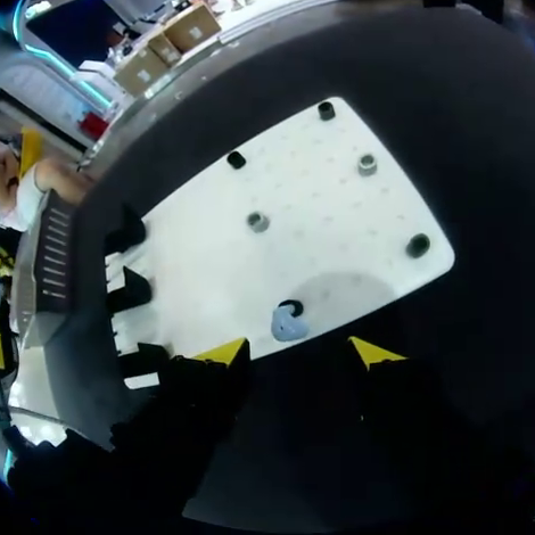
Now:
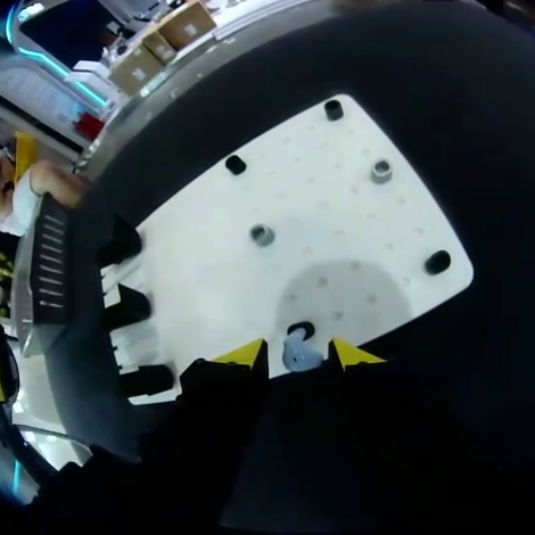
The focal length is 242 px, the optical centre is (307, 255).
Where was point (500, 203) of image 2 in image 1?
[482, 194]
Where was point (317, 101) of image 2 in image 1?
[312, 103]
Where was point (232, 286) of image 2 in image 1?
[230, 268]
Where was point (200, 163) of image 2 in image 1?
[204, 159]
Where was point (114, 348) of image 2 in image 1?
[114, 333]
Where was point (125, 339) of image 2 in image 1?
[126, 324]
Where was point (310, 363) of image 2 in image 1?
[298, 335]
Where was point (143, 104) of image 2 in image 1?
[148, 105]
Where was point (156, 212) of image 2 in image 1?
[161, 204]
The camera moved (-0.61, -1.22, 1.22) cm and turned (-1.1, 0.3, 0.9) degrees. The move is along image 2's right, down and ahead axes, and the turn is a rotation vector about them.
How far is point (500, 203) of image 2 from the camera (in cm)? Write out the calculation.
In image 1: (482, 194)
Lens distortion: too large to triangulate
Depth ~ 11.3 cm
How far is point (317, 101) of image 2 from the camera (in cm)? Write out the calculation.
In image 1: (312, 103)
Lens distortion: too large to triangulate
Depth ~ 16.4 cm
